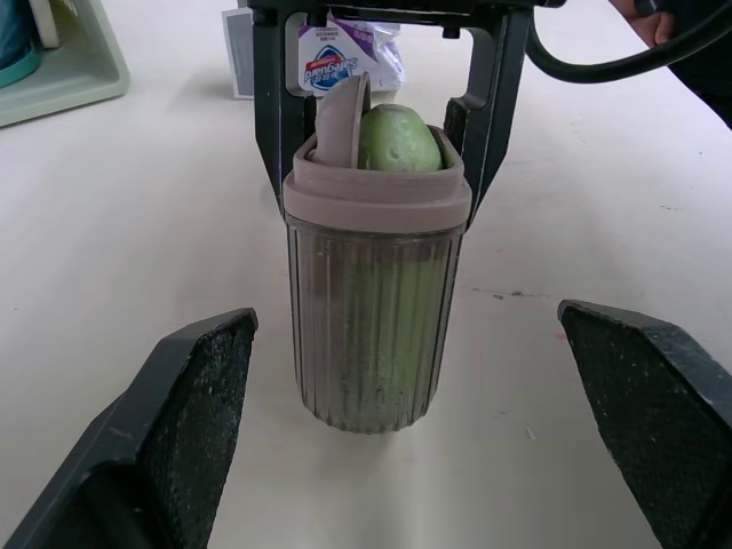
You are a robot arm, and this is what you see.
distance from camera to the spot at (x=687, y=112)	29 cm
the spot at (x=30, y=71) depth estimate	33 cm
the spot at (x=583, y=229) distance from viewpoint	21 cm
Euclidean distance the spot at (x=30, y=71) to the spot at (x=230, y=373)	38 cm
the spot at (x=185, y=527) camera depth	6 cm
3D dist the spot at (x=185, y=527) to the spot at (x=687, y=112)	35 cm
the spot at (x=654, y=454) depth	7 cm
